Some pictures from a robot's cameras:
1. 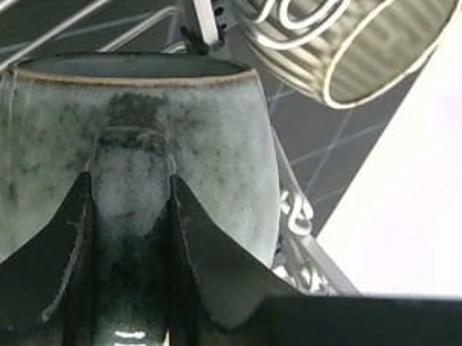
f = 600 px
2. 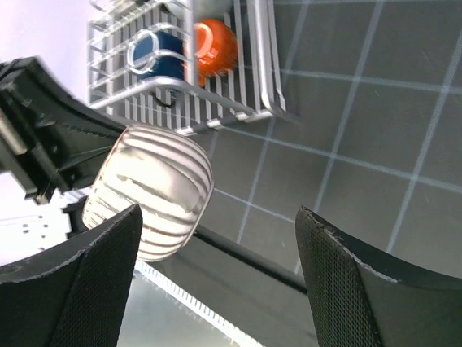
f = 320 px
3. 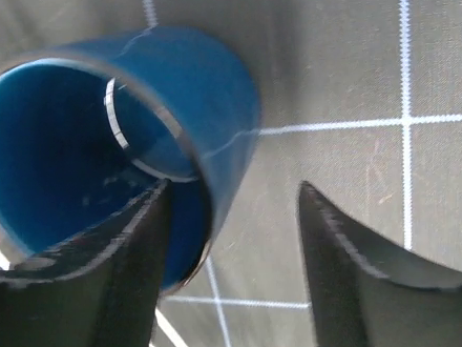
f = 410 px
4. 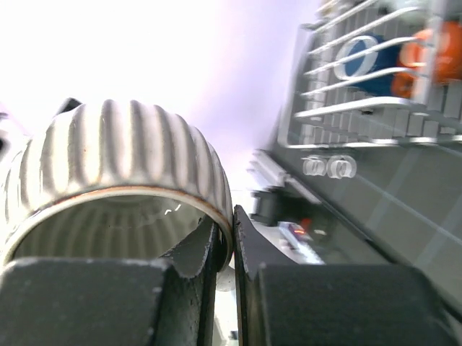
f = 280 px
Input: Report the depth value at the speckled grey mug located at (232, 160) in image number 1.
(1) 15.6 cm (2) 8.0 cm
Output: 1
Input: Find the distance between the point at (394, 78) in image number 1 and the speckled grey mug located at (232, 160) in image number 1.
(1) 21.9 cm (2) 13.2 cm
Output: 1
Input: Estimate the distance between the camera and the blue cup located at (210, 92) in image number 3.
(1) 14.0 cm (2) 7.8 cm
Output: 1
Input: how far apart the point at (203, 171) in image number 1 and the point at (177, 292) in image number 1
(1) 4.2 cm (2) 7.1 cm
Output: 2
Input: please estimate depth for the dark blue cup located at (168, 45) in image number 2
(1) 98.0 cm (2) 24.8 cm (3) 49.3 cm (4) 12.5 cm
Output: 3
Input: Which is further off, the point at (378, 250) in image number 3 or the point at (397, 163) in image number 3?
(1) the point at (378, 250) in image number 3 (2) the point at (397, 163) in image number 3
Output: 2
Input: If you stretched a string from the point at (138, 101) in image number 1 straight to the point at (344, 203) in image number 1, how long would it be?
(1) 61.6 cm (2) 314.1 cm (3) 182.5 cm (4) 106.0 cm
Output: 1
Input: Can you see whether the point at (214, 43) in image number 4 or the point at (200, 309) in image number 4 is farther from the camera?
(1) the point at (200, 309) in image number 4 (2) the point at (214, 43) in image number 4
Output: 2
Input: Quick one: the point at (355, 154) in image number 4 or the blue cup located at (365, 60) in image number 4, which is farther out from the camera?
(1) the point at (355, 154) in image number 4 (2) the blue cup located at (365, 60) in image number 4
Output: 1
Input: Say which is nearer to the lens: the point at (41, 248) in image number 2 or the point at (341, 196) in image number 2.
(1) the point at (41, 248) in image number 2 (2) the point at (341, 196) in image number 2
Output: 2
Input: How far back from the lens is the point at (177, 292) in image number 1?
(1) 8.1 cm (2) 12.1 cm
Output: 1
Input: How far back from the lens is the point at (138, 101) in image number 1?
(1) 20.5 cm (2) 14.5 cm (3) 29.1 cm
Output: 2
